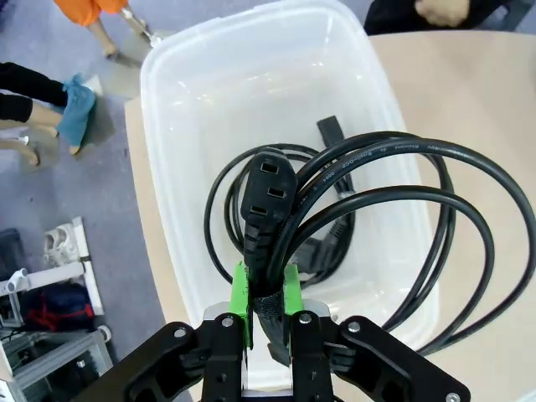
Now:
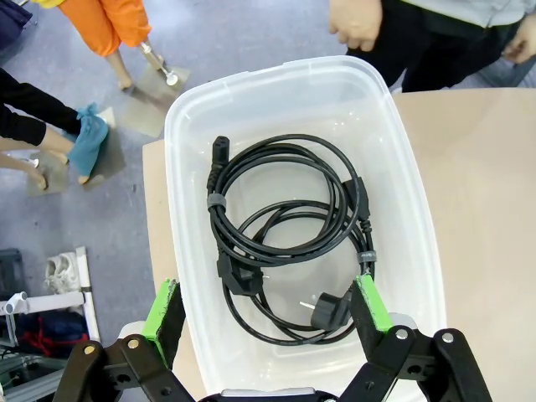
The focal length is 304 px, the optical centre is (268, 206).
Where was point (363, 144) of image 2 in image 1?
[342, 83]
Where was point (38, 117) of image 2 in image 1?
[23, 94]
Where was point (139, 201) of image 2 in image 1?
[131, 165]
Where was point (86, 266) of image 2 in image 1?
[84, 236]
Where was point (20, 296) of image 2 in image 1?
[20, 273]
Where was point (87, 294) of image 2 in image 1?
[86, 263]
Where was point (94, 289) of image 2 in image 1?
[93, 257]
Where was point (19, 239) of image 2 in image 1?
[16, 218]
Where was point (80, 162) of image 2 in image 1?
[70, 133]
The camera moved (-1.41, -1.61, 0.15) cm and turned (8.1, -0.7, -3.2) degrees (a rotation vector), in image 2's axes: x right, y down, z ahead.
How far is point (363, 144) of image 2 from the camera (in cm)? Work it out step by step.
Same point in image 1: (342, 83)
Lens distortion: too large to triangulate
Depth ~ 31.6 cm
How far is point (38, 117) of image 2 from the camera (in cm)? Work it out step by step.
Same point in image 1: (23, 94)
Lens distortion: too large to triangulate
Depth ~ 105.9 cm
